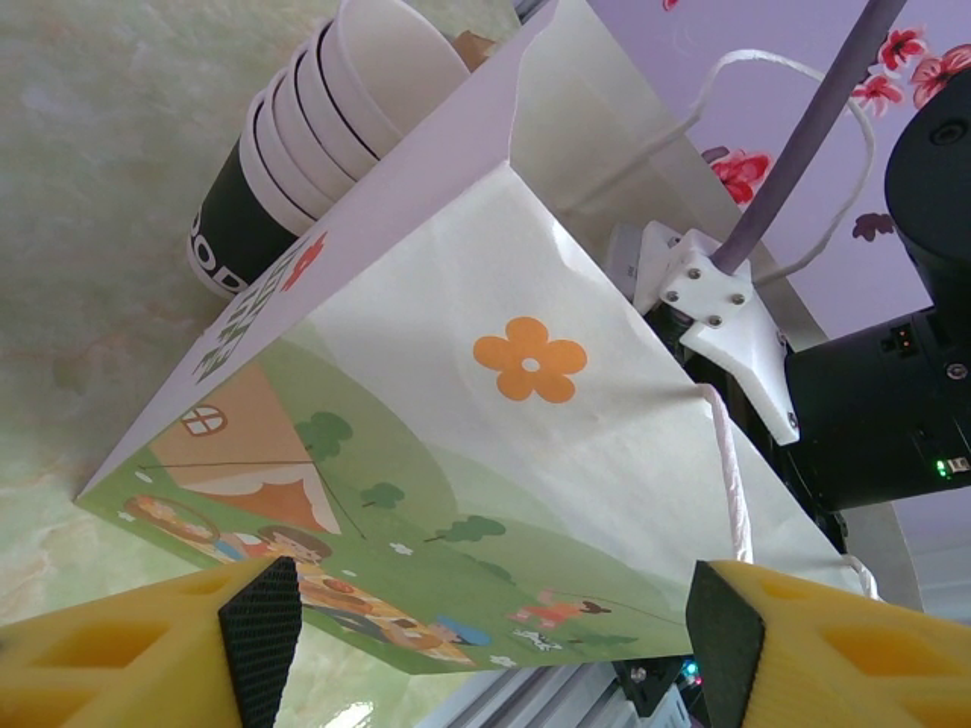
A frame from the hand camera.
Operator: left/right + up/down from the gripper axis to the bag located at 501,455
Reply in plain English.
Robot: The sideways and vertical offset from the gripper's axis to the bag located at 501,455 is 0.2 cm right and 2.8 cm down.
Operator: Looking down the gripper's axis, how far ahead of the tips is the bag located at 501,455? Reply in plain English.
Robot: The axial distance from the jaws to the bag located at 501,455 is 6.0 cm.
